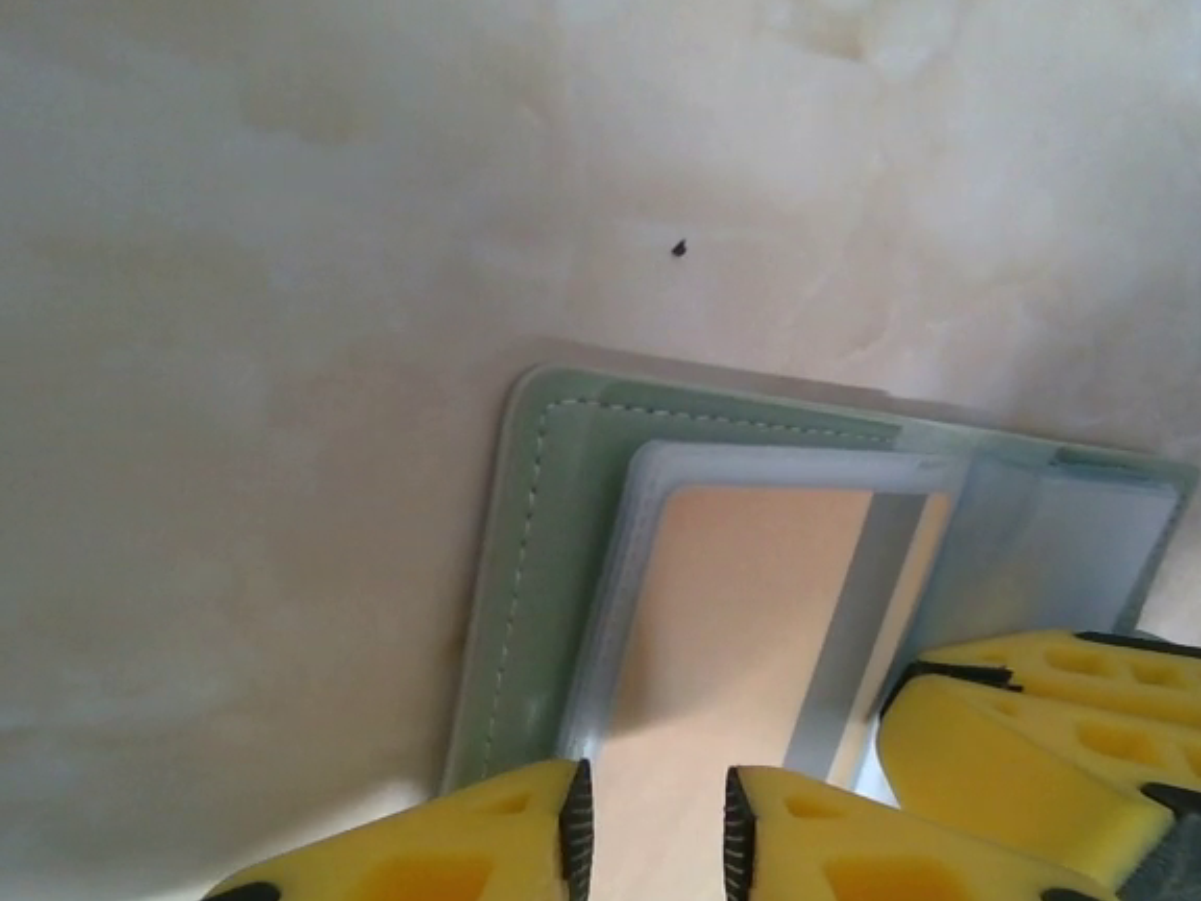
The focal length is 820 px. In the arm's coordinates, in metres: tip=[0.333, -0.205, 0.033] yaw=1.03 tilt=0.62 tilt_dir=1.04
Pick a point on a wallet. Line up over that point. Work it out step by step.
Wallet: at (532, 580)
Where the gripper would land: (618, 758)
Error right in the image ≈ -0.007 m
Error up in the image ≈ 0.026 m
Image right, in the arm's axes = (cos(yaw), sin(yaw)) = (cos(1.03), sin(1.03)) = (0.515, 0.857)
Image up, in the arm's axes = (-sin(yaw), cos(yaw)) = (-0.857, 0.515)
Move = error right × image right + error up × image up = -0.007 × (0.515, 0.857) + 0.026 × (-0.857, 0.515) = (-0.026, 0.007) m
New position = tip + move = (0.333, -0.205) + (-0.026, 0.007) = (0.307, -0.198) m
Distance to move = √((-0.026)² + 0.007²) = 0.027 m
Lined up to begin with (within 0.02 m)? 0.027 ≥ 0.02, so no
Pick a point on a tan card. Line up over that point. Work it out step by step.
Tan card: at (730, 622)
Where the gripper would land: (618, 758)
Error right in the image ≈ 0.016 m
Error up in the image ≈ 0.013 m
Image right, in the arm's axes = (cos(yaw), sin(yaw)) = (cos(1.03), sin(1.03)) = (0.515, 0.857)
Image up, in the arm's axes = (-sin(yaw), cos(yaw)) = (-0.857, 0.515)
Move = error right × image right + error up × image up = 0.016 × (0.515, 0.857) + 0.013 × (-0.857, 0.515) = (-0.003, 0.020) m
New position = tip + move = (0.333, -0.205) + (-0.003, 0.020) = (0.330, -0.185) m
Distance to move = √((-0.003)² + 0.020²) = 0.02022 m
Lined up to begin with (within 0.02 m)? 0.02022 ≥ 0.02, so no
